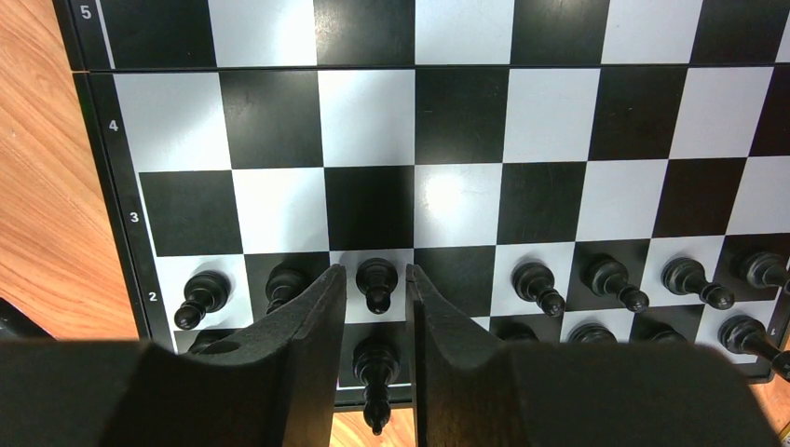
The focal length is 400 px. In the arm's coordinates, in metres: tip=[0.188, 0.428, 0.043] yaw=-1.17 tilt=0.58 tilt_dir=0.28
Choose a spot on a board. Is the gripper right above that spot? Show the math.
Board: pixel (462, 137)
Spot straight below the gripper: (375, 273)
Gap right in the picture: about 0.031 m
Gap up in the picture: about 0.049 m
Picture right, in the arm's axes = (cos(yaw), sin(yaw)) = (cos(-1.17), sin(-1.17)) = (0.390, -0.921)
Picture up, in the arm's axes = (-sin(yaw), cos(yaw)) = (0.921, 0.390)
Move = gap right * picture right + gap up * picture up = 0.031 * (0.390, -0.921) + 0.049 * (0.921, 0.390) = (0.057, -0.009) m
Goal = tip + move = (0.188, 0.428) + (0.057, -0.009) = (0.245, 0.419) m
Length of the move = sqrt(0.057^2 + (-0.009)^2) = 0.058 m
Lined up (within 0.02 m)? 0.058 >= 0.02, so no
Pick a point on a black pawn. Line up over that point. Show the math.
Black pawn: pixel (684, 279)
Spot straight below the gripper: (375, 273)
Gap right in the picture: about 0.120 m
Gap up in the picture: about -0.005 m
Picture right, in the arm's axes = (cos(yaw), sin(yaw)) = (cos(-1.17), sin(-1.17)) = (0.390, -0.921)
Picture up, in the arm's axes = (-sin(yaw), cos(yaw)) = (0.921, 0.390)
Move = gap right * picture right + gap up * picture up = 0.120 * (0.390, -0.921) + (-0.005) * (0.921, 0.390) = (0.042, -0.112) m
Goal = tip + move = (0.188, 0.428) + (0.042, -0.112) = (0.230, 0.316) m
Length of the move = sqrt(0.042^2 + (-0.112)^2) = 0.120 m
Lined up already (within 0.02 m)? 0.120 >= 0.02, so no
